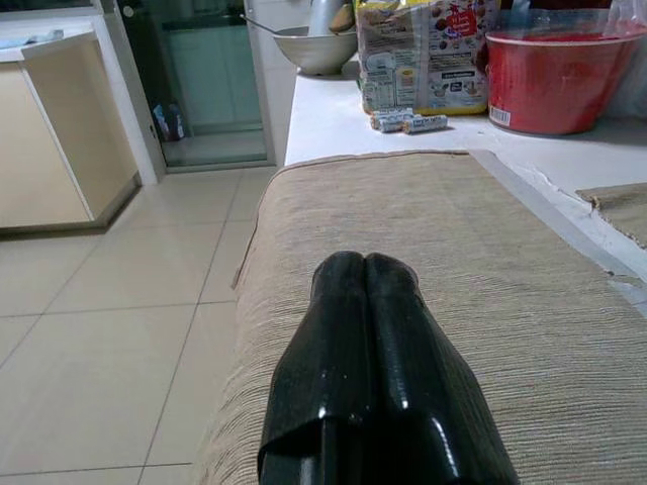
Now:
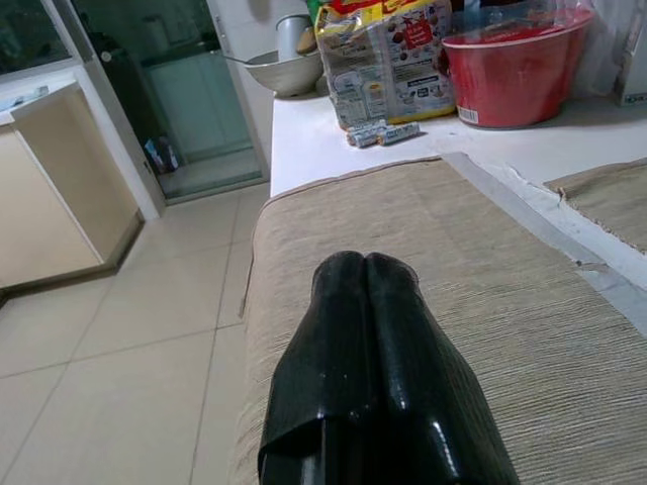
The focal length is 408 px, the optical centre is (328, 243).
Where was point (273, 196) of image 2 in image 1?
[288, 165]
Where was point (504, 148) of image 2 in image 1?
[534, 153]
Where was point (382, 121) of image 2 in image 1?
[409, 110]
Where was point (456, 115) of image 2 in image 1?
[486, 115]
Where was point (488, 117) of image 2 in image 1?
[521, 121]
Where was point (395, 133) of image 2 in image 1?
[422, 123]
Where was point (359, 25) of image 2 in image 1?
[403, 5]
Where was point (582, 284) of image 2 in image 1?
[615, 295]
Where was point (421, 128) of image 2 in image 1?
[448, 123]
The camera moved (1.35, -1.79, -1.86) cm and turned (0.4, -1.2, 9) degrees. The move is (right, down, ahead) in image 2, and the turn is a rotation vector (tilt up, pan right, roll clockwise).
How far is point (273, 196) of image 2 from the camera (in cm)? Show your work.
In image 1: (288, 165)
Lens distortion: small
With the camera's turn undone = (288, 165) rotated by (-0.4, 1.2, -9) degrees = (285, 175)
Parallax in y = 175 - 196 = -21 px
Pixels from centre = 175 - 243 = -68 px
Depth = (focal length × move down - pixels from centre × move ahead) / parallax = (408 × (-1.79) - (-68) × (-1.86)) / (-21) = (-730.32 - 126.48) / (-21) = -856.8 / (-21) = 40.8 cm
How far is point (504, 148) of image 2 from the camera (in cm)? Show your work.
In image 1: (534, 153)
Lens distortion: small
With the camera's turn undone = (534, 153) rotated by (-0.4, 1.2, -9) degrees = (528, 123)
Parallax in y = 123 - 148 = -25 px
Pixels from centre = 123 - 243 = -120 px
Depth = (focal length × move down - pixels from centre × move ahead) / parallax = (408 × (-1.79) - (-120) × (-1.86)) / (-25) = (-730.32 - 223.2) / (-25) = -953.52 / (-25) = 38.1 cm
